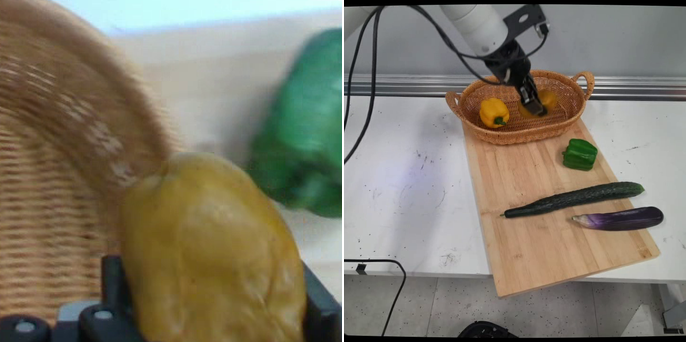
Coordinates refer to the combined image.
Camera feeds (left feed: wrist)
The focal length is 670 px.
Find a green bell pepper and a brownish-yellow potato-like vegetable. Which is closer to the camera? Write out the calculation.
Green bell pepper: pixel (340, 120), depth ≈ 30.4 cm
Brownish-yellow potato-like vegetable: pixel (217, 276), depth ≈ 14.7 cm
Compare the depths: 14.7 < 30.4
Closer: brownish-yellow potato-like vegetable
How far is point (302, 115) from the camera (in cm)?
30.6
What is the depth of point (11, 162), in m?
0.37
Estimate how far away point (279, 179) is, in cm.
33.7
